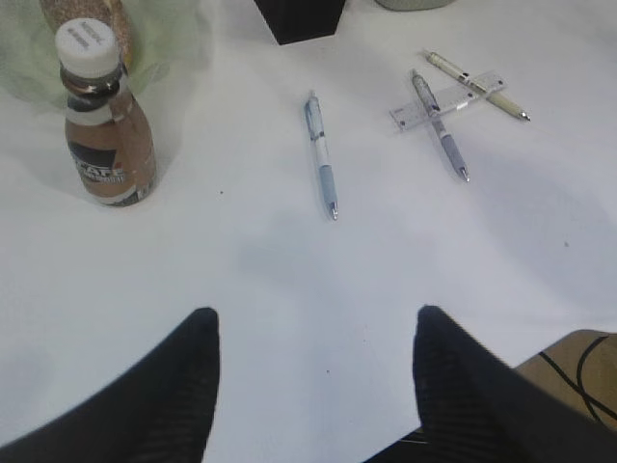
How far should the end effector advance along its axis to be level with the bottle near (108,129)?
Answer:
I'd say 209 millimetres.
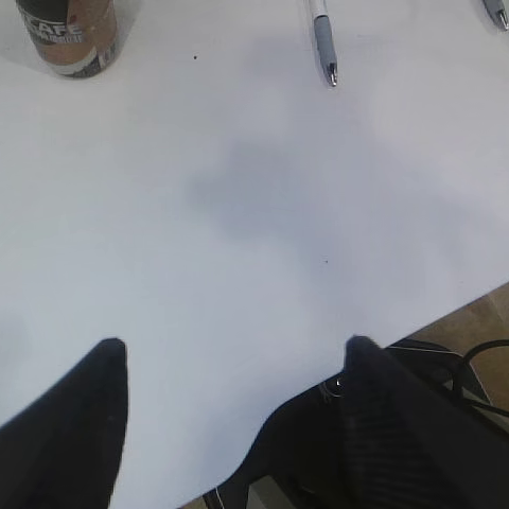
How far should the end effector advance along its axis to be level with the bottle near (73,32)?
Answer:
I'd say 242 millimetres.
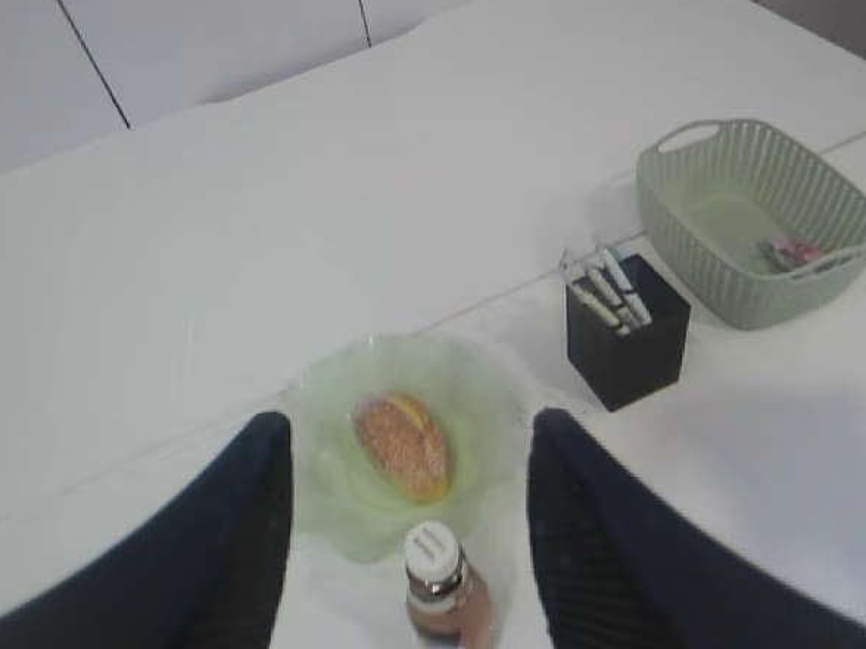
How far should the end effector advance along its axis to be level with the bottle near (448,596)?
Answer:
I'd say 241 millimetres.
